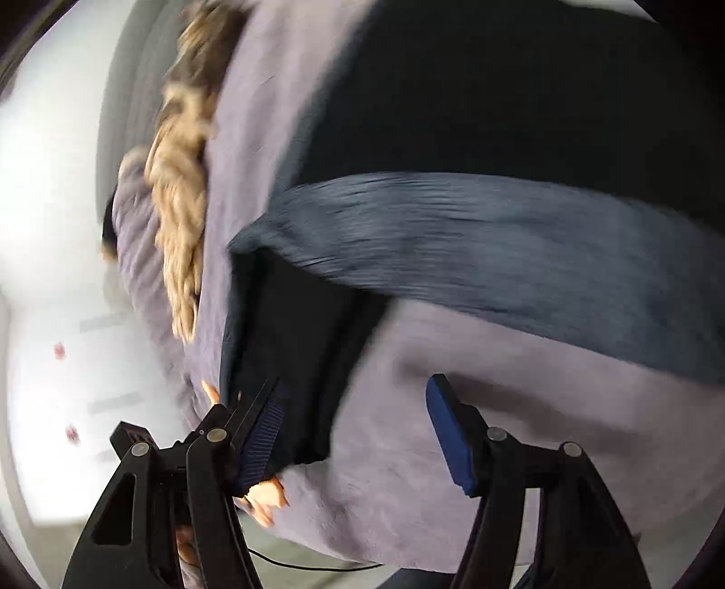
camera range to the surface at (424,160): 14 cm
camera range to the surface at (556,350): 11 cm
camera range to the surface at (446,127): 13 cm
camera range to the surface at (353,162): 18 cm
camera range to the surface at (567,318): 11 cm
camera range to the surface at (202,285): 57 cm
